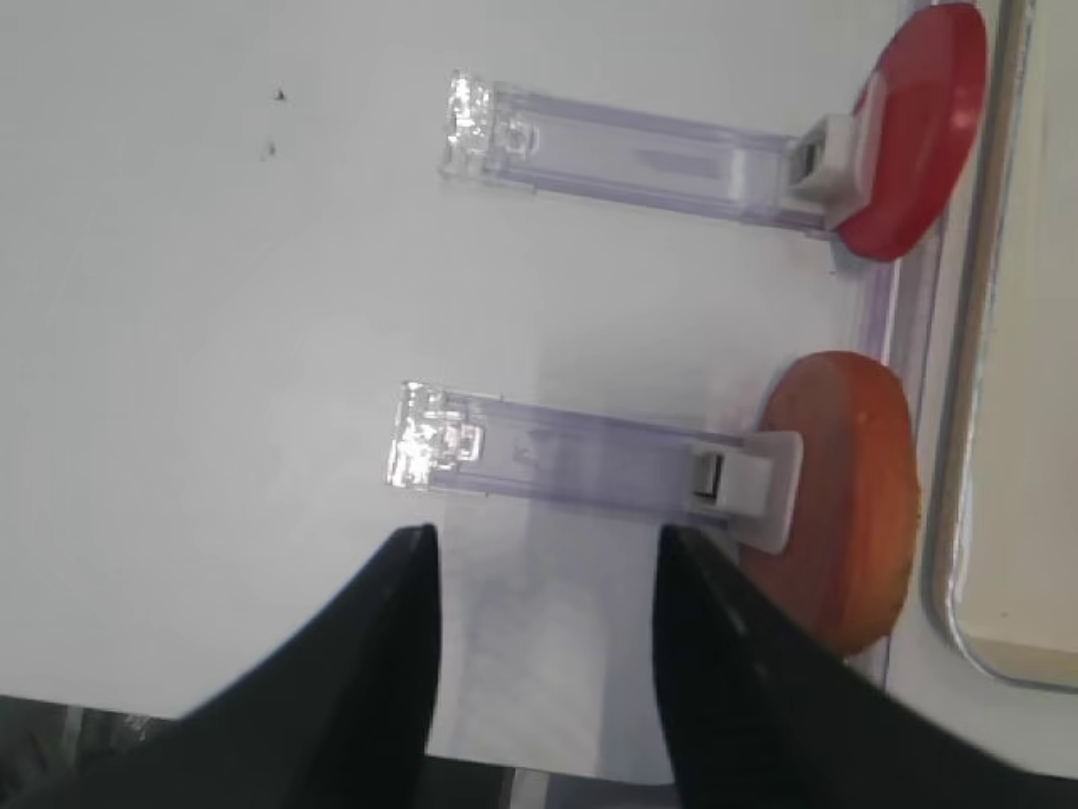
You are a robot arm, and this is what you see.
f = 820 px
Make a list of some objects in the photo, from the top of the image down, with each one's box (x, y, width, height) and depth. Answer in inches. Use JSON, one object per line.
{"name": "beige tray", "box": [930, 0, 148, 688], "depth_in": 12.2}
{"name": "red oval object", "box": [837, 3, 150, 258], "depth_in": 9.8}
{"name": "clear plastic strip", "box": [441, 72, 383, 161], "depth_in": 12.1}
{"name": "orange oval object", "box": [739, 352, 181, 304], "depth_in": 8.3}
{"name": "clear plastic strip", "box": [387, 383, 356, 136], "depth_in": 11.8}

